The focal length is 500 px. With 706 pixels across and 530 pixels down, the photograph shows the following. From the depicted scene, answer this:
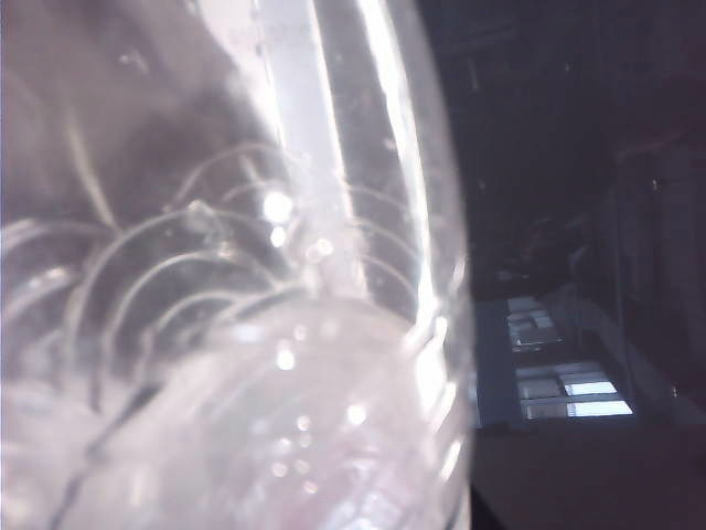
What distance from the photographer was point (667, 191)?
44.7 cm

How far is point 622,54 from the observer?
1.418 feet

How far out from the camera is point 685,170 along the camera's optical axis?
440mm

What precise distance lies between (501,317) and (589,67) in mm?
241

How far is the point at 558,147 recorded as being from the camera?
46.0 cm

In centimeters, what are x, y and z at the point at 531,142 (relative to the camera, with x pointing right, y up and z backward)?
(15.8, 11.1, -46.4)

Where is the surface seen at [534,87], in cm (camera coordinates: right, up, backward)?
(15.7, 15.8, -45.3)

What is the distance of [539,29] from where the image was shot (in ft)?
1.449

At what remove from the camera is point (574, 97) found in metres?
0.448

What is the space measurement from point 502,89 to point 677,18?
0.149 metres

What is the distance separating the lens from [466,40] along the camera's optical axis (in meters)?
0.456

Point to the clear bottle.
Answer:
(243,330)

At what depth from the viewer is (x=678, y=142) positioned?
0.438 metres
